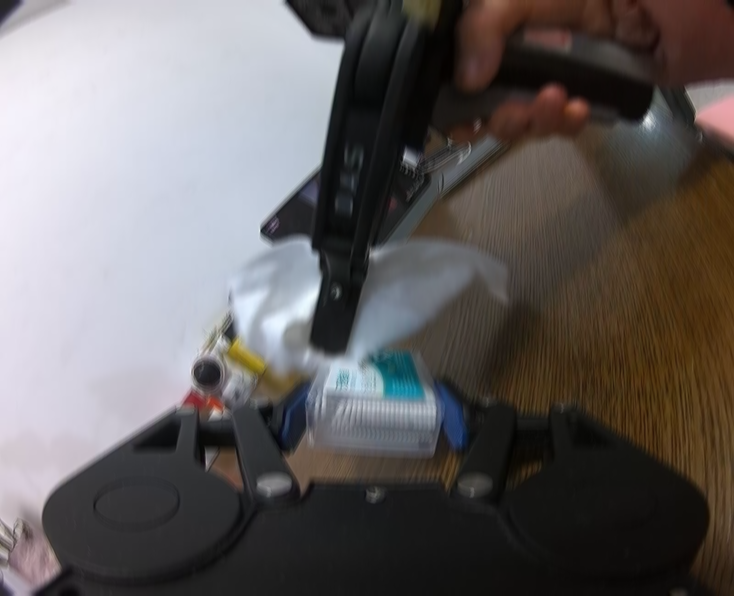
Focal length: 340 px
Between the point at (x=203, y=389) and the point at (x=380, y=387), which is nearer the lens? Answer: point at (x=380, y=387)
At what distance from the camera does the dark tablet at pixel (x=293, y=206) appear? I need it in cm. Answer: 60.1
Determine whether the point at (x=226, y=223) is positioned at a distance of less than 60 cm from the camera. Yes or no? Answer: no
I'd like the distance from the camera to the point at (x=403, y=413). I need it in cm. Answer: 12.1
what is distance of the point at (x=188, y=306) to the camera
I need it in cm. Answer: 68.0
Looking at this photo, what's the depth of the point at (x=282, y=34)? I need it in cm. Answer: 100.7
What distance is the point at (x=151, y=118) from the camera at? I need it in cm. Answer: 68.7
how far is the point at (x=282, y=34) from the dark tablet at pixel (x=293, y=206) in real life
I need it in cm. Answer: 101.8
